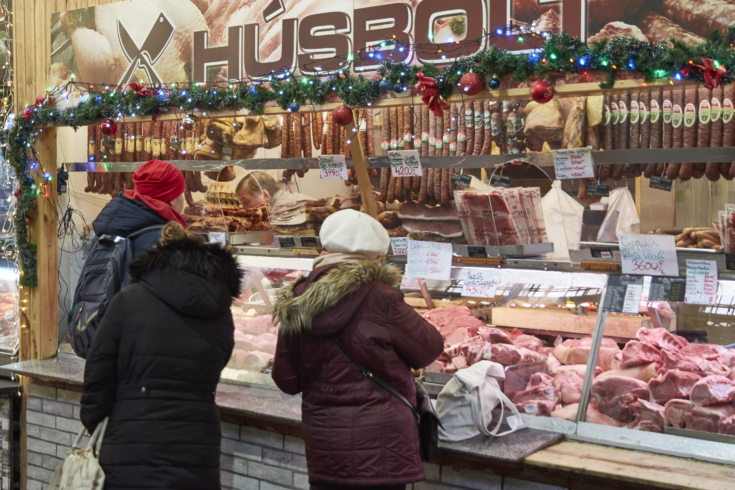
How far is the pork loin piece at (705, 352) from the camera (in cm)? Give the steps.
Edge pixels: (680, 348), (731, 359)
Physical size ≈ 27.9 cm
Apparent size = √((731 - 680)² + (359 - 348)²) = 52 px
Focal length ≈ 640 px
Distance = focal length × physical size / apparent size = 640 × 27.9 / 52 = 343.4 cm
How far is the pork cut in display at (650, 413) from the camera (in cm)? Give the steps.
Edge pixels: (628, 409), (665, 409)
Physical size ≈ 18.1 cm
Apparent size = 665 - 628 = 37 px
Distance = focal length × physical size / apparent size = 640 × 18.1 / 37 = 313.1 cm
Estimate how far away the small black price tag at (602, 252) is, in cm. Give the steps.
Edge pixels: (590, 252), (611, 252)
Physical size ≈ 11.8 cm
Apparent size = 611 - 590 = 21 px
Distance = focal length × physical size / apparent size = 640 × 11.8 / 21 = 359.6 cm
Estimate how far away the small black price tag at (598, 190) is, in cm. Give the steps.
Edge pixels: (587, 189), (609, 191)
Physical size ≈ 13.3 cm
Apparent size = √((609 - 587)² + (191 - 189)²) = 22 px
Distance = focal length × physical size / apparent size = 640 × 13.3 / 22 = 386.9 cm
